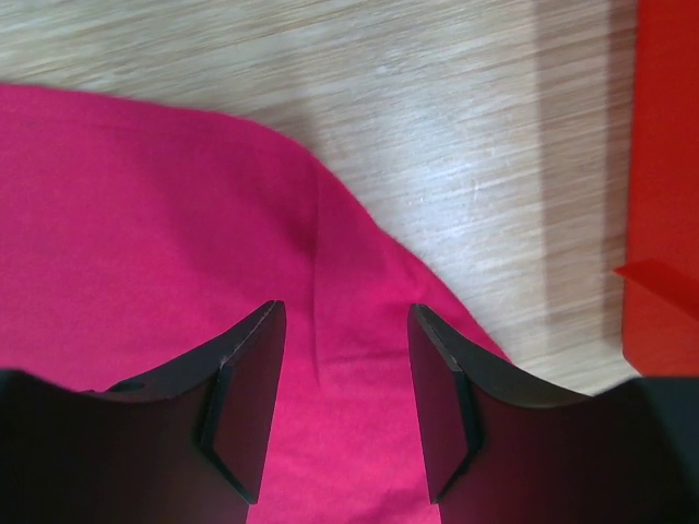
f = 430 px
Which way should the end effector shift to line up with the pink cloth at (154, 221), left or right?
left
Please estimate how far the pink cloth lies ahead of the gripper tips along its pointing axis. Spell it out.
thirty-five millimetres
